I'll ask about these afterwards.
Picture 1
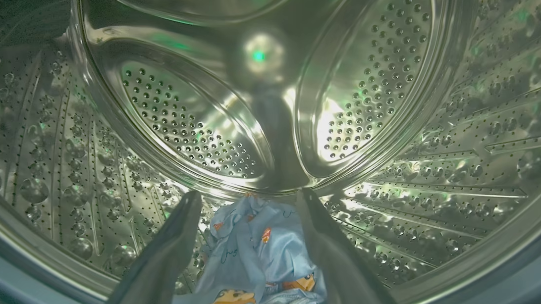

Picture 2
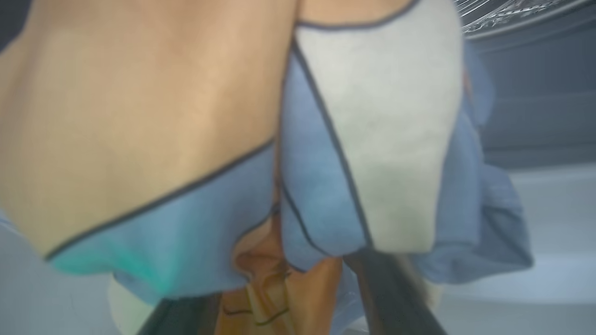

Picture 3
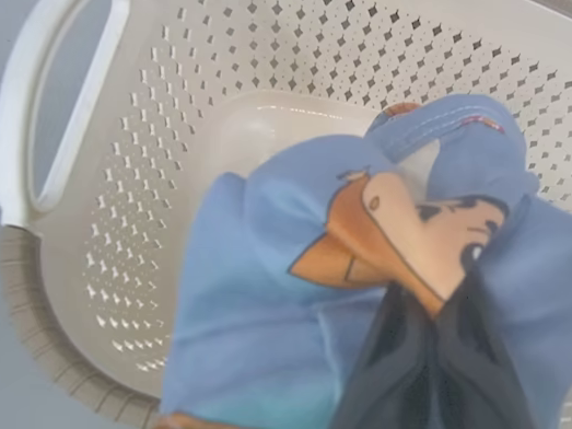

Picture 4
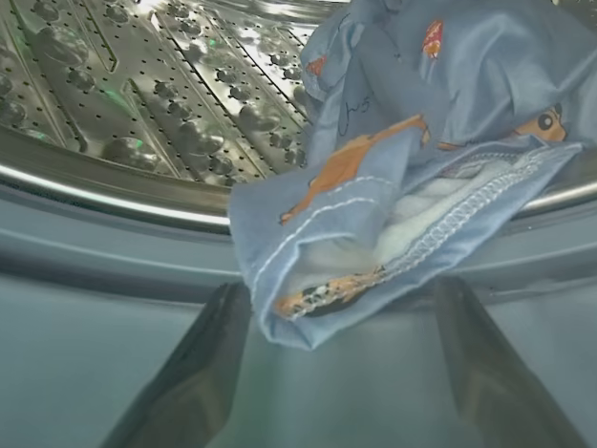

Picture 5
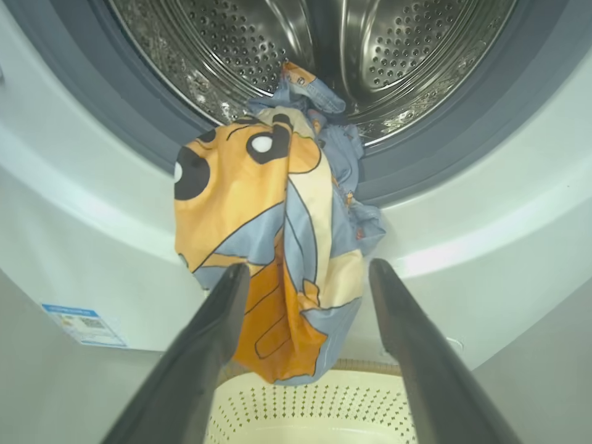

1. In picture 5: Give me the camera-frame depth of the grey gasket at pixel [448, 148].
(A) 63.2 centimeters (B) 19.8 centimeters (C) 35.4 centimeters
B
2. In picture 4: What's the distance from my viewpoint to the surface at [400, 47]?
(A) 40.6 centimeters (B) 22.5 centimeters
B
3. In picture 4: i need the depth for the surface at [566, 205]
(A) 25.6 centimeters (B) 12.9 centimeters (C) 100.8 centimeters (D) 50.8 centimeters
B
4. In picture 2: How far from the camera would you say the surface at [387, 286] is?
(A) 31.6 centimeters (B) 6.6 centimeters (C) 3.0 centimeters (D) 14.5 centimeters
B
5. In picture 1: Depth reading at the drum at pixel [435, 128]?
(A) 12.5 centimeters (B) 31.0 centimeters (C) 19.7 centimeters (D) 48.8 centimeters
B
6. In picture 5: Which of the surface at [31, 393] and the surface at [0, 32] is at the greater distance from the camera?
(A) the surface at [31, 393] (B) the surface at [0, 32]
A
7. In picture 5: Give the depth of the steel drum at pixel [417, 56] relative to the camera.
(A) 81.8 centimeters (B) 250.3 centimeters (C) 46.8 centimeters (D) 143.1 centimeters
C
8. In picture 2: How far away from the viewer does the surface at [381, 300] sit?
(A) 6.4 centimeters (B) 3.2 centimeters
A
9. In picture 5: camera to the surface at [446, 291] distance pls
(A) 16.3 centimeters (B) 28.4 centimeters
B
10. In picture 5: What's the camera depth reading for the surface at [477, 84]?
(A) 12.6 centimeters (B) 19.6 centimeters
B
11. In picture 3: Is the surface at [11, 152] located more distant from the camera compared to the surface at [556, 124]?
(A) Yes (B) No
B
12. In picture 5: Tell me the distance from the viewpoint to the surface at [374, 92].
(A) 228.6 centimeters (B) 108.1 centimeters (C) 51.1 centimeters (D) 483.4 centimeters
C
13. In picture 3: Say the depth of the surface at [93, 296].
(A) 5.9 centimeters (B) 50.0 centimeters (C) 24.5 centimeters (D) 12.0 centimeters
C
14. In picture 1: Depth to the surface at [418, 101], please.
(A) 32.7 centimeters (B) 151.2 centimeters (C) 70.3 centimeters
A
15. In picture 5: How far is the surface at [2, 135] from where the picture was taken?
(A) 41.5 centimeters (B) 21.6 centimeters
B
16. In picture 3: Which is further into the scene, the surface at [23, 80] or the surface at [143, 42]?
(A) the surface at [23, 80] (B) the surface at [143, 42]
B
